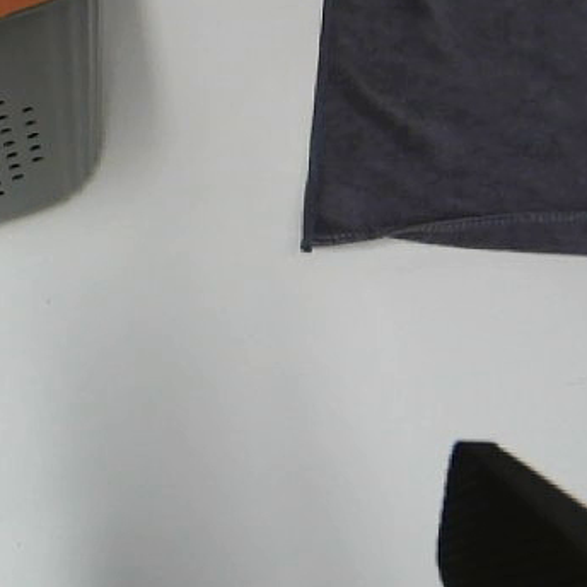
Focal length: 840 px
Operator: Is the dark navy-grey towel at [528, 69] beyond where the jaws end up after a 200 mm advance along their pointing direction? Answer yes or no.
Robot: Yes
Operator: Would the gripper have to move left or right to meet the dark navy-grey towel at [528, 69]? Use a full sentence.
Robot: Compared with the jaws, the dark navy-grey towel at [528, 69] is off to the right.
